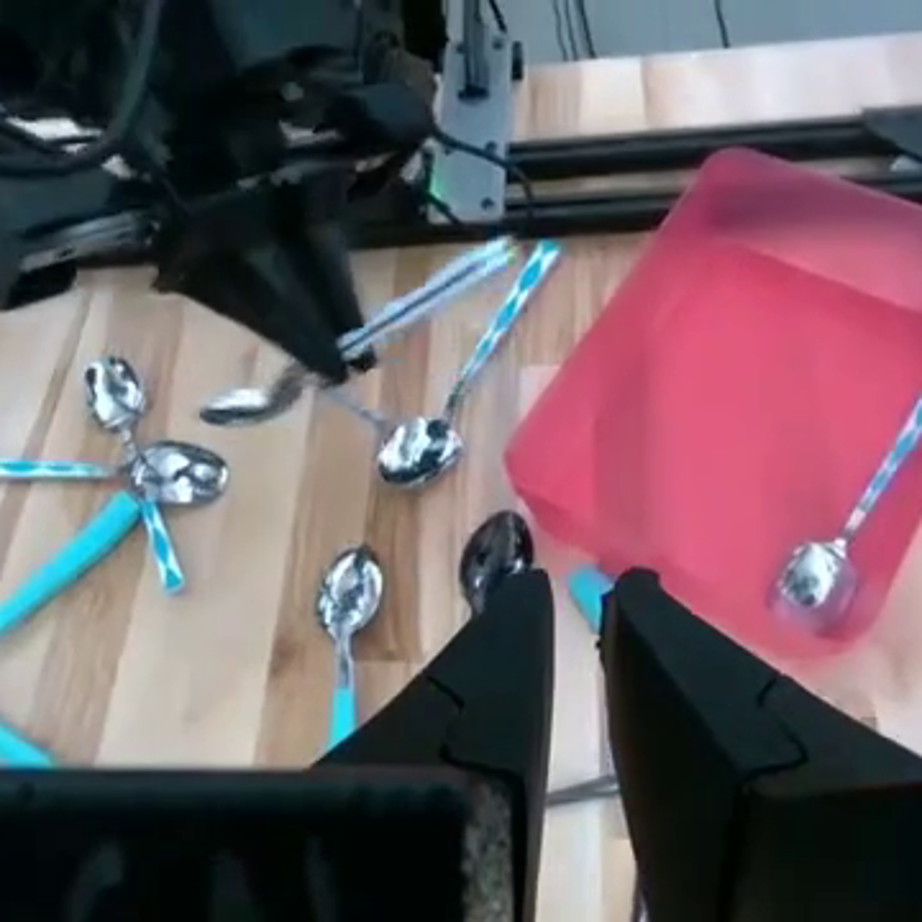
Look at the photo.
To tow the teal handle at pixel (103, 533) toward the nearer side edge of the picture, do you pull it right?
(a) yes
(b) no
Answer: b
After a vertical cut through the gripper's center, which piece, right or left, should I keep to hold on to the teal handle?
(a) left
(b) right
Answer: a
